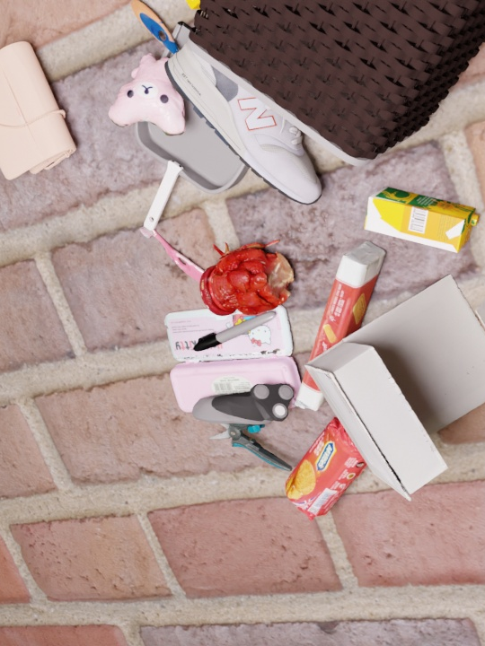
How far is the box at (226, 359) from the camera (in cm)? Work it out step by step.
Edge pixels: (170, 372), (298, 371)
Real size ≈ 18.2 cm
Size in the image = sqrt((298 - 170)^2 + (372 - 371)^2) = 128 px
Focal length ≈ 820 px
Depth = focal length * real size / size in the image = 820 * 18.2 / 128 = 116.6 cm
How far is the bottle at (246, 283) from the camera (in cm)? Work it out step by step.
Edge pixels: (199, 279), (294, 279)
Real size ≈ 12.3 cm
Size in the image = 294 - 199 = 95 px
Depth = focal length * real size / size in the image = 820 * 12.3 / 95 = 106.2 cm
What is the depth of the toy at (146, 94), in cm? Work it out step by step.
Edge pixels: (166, 57), (166, 133)
Real size ≈ 9.4 cm
Size in the image = 133 - 57 = 76 px
Depth = focal length * real size / size in the image = 820 * 9.4 / 76 = 101.4 cm
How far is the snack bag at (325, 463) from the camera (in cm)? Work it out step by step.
Edge pixels: (351, 440), (295, 505)
Real size ≈ 12.0 cm
Size in the image = sqrt((351 - 295)^2 + (505 - 440)^2) = 86 px
Depth = focal length * real size / size in the image = 820 * 12.0 / 86 = 114.4 cm
